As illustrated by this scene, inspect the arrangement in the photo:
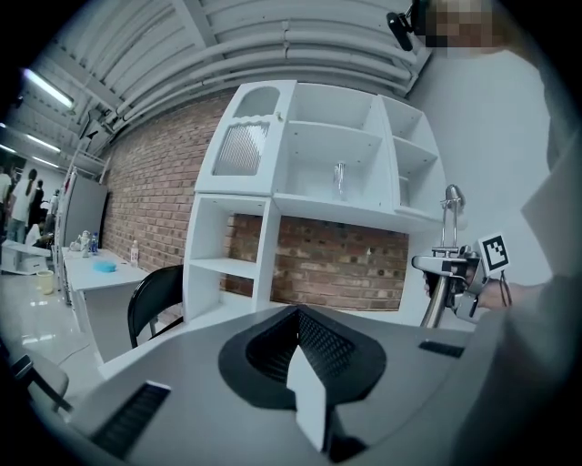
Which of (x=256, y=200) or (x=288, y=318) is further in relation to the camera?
(x=256, y=200)

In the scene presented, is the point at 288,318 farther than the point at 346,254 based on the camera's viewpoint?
No

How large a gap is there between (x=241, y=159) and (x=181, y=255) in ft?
2.425

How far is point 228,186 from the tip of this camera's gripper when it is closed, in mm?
432

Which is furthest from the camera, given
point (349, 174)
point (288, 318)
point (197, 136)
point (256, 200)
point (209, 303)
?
point (197, 136)

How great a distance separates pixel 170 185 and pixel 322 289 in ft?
4.167

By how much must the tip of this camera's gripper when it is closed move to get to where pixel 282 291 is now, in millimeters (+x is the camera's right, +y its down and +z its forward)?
(-64, 246, 576)

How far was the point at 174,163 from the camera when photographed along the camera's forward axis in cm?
82.1

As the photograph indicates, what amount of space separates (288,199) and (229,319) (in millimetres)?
533

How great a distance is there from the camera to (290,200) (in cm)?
43.3

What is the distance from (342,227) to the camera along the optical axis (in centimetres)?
69.7

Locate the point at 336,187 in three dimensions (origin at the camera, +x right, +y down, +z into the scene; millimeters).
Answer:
(179, -195, 530)

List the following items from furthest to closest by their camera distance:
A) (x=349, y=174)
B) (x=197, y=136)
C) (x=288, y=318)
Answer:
(x=197, y=136) > (x=349, y=174) > (x=288, y=318)

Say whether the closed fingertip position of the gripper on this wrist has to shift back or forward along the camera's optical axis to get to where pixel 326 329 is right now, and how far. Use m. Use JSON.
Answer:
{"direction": "back", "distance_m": 0.040}

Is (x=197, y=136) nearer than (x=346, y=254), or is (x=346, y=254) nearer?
(x=346, y=254)

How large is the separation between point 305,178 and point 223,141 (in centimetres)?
41.0

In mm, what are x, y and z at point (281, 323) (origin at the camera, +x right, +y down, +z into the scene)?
(-8, 60, 83)

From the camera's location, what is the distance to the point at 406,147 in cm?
42.0

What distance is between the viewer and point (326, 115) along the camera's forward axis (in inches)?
24.94

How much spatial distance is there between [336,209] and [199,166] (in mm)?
961

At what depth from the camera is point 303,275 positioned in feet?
2.259

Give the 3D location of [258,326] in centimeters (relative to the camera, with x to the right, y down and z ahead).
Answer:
(-2.1, 5.6, 7.3)

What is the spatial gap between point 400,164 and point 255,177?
67.5 centimetres

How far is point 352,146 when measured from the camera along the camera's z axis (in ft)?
1.670

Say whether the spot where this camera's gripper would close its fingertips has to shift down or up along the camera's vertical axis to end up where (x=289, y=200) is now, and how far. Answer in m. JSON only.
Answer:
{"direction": "up", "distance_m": 0.163}

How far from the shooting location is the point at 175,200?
78.0 centimetres

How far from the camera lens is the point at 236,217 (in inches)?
28.91
